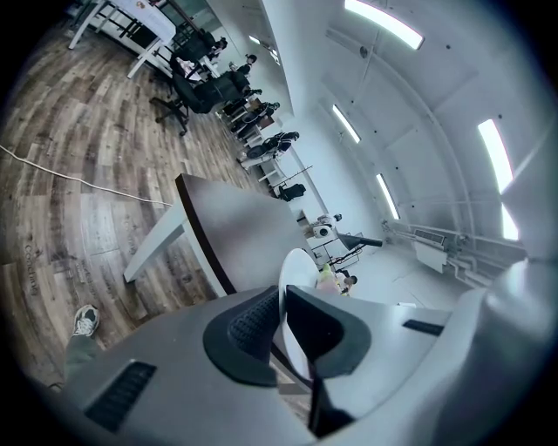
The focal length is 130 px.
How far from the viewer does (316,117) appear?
4006 millimetres

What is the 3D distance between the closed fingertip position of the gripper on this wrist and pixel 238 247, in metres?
0.199

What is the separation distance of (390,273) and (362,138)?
151.00 inches

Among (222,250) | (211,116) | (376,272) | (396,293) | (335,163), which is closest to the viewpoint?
(222,250)

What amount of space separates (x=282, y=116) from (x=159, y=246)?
5.620 meters

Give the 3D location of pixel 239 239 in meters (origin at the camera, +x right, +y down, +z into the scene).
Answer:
(-0.096, 0.042, 0.298)

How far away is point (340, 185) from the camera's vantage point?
4.116 m

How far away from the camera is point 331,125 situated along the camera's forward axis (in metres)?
3.861

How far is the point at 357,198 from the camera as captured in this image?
13.273ft

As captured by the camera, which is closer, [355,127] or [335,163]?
[355,127]

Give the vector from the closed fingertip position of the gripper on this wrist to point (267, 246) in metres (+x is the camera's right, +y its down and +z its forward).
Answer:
(-0.052, 0.026, 0.315)

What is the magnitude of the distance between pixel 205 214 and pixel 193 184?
68 millimetres

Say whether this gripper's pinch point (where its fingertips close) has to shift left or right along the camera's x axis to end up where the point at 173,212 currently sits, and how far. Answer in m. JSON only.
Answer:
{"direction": "left", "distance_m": 0.245}

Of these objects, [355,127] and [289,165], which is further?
[289,165]

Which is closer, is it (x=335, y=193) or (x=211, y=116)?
(x=211, y=116)

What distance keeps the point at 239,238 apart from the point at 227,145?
10.694 ft

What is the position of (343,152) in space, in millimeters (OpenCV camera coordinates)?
(2174, -2413, 3992)

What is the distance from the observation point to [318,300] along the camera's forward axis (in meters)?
0.075

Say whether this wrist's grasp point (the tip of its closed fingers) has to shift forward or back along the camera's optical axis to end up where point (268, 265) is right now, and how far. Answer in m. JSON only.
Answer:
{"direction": "forward", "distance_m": 0.257}

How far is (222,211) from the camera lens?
0.930ft

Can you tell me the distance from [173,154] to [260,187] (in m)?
2.592

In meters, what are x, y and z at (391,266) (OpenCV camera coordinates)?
(3.058, 1.221, 2.910)

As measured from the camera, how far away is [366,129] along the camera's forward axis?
2.786m

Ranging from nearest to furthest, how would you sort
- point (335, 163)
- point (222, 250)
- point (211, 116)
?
point (222, 250) < point (211, 116) < point (335, 163)

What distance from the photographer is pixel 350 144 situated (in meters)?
3.637

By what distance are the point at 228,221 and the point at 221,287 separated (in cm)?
14.2

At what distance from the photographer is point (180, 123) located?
4.322 feet
